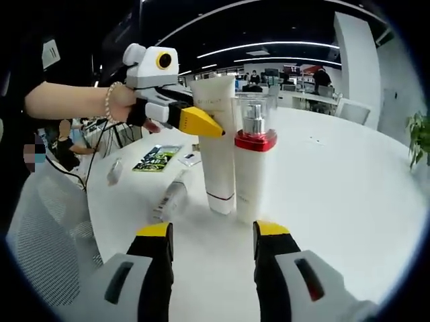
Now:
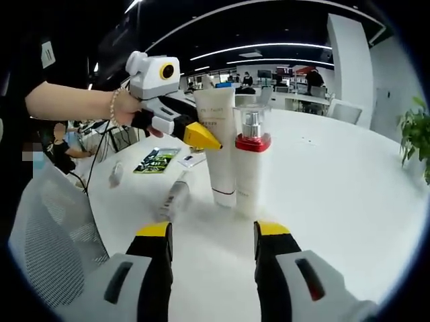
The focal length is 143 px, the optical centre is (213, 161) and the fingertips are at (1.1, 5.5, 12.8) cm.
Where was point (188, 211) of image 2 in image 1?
[185, 214]
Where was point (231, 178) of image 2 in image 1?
[229, 180]
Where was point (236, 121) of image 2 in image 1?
[236, 114]
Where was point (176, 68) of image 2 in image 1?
[174, 58]
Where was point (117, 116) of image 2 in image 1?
[112, 110]
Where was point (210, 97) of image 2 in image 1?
[208, 87]
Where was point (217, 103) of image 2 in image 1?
[215, 94]
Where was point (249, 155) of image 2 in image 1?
[250, 154]
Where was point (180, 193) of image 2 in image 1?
[177, 194]
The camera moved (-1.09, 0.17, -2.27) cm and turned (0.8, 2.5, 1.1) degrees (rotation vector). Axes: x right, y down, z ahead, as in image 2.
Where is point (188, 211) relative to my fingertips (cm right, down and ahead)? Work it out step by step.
In image 1: (185, 214)
Lens distortion: small
With the camera's turn undone = (185, 214) rotated by (-0.8, -2.5, -1.1) degrees = (179, 217)
Shift in x = 179 - 188 = -9 px, too small to triangulate
Estimated depth ≈ 24.0 cm
Right of the camera ≈ -4.4 cm
Down from the camera ≈ 8.9 cm
From the fingertips = (right, down, depth) - fingertips = (-4.4, 8.9, 24.0) - (1.1, 5.5, 12.8) = (-5.5, 3.4, 11.2) cm
Between the fingers? no
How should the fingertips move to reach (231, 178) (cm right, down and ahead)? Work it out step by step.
In image 1: (229, 180)
Lens distortion: small
With the camera's turn undone = (229, 180) rotated by (-0.8, -2.5, -1.1) degrees = (223, 182)
Shift in x = 223 - 231 = -8 px, too small to triangulate
Estimated depth ≈ 20.4 cm
Right of the camera = (x - centre x) * depth / focal length = (231 - 213) * 20.4 / 143 = 2.6 cm
Down from the camera = (y - centre y) * depth / focal length = (178 - 161) * 20.4 / 143 = 2.4 cm
From the fingertips = (right, down, depth) - fingertips = (2.6, 2.4, 20.4) - (1.1, 5.5, 12.8) = (1.5, -3.1, 7.6) cm
Between the fingers? no
